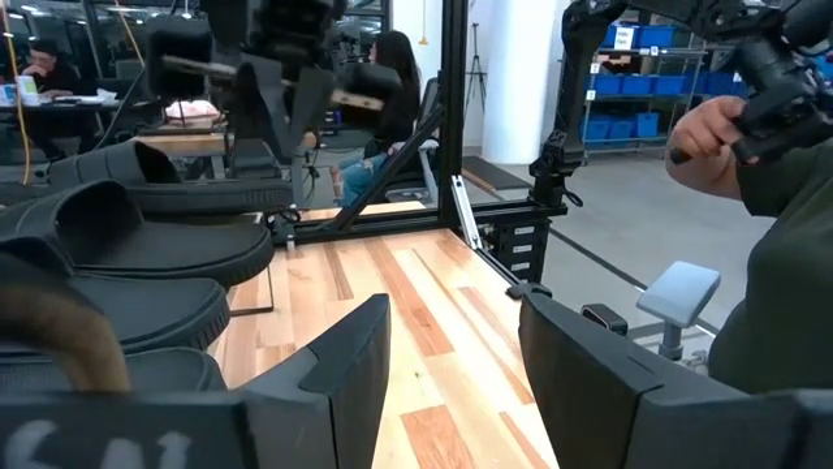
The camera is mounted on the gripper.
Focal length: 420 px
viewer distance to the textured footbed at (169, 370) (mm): 197
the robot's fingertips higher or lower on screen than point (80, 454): higher
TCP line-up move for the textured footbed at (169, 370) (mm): left by 128 / down by 70
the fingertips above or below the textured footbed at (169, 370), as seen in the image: above
